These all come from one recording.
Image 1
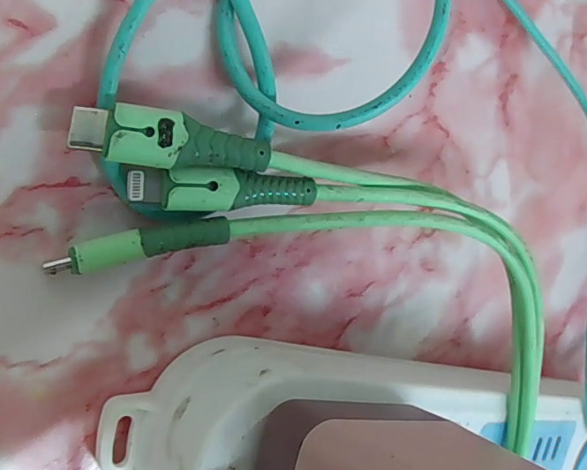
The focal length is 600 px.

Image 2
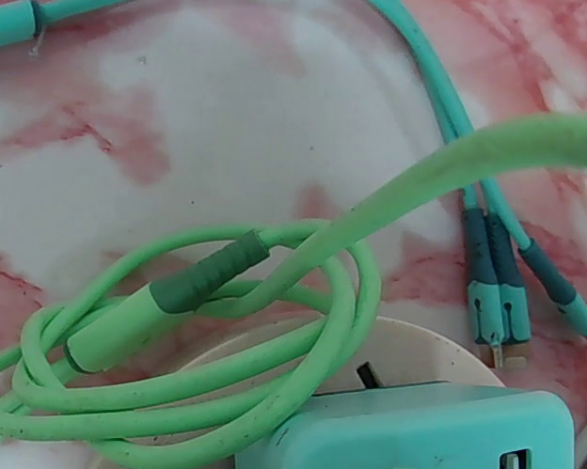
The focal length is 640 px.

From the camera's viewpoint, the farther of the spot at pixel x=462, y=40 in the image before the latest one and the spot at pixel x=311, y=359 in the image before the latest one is the spot at pixel x=462, y=40 in the image before the latest one.
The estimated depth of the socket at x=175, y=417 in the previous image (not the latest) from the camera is 10.8 cm.
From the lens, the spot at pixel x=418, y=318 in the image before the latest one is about 16.6 cm away.
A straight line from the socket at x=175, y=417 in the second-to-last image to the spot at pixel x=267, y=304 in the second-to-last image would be 3.8 cm long.
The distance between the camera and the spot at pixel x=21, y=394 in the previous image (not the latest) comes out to 10.6 cm.
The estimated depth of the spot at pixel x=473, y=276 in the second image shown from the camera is 14.9 cm.
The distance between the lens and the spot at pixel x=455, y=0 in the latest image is 16.2 cm.
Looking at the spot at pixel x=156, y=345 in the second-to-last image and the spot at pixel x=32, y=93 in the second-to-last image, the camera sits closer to the spot at pixel x=32, y=93 in the second-to-last image.
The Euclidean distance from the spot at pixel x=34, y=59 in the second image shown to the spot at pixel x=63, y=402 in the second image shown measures 7.9 cm.
